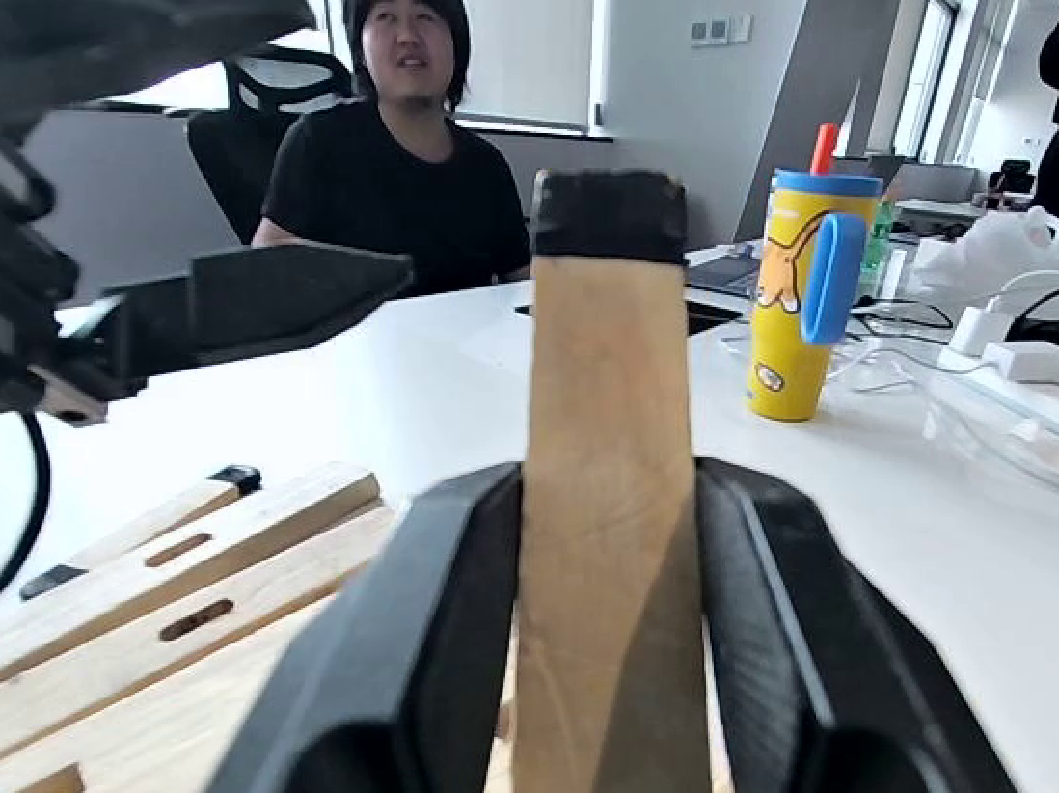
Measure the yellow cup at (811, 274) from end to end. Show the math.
Real span: about 20.1 cm
Edge pixels: (786, 419), (829, 175)
Apparent span = sqrt((829 - 786)^2 + (419 - 175)^2) = 248 px
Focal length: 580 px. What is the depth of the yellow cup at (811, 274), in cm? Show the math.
Distance from the camera = focal length * real span / apparent span = 580 * 20.1 / 248 = 47.0 cm
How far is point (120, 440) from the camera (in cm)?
42.5
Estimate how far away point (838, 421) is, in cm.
55.1
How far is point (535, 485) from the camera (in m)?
0.093
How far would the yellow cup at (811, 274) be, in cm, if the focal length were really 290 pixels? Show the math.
Distance from the camera = focal length * real span / apparent span = 290 * 20.1 / 248 = 23.5 cm
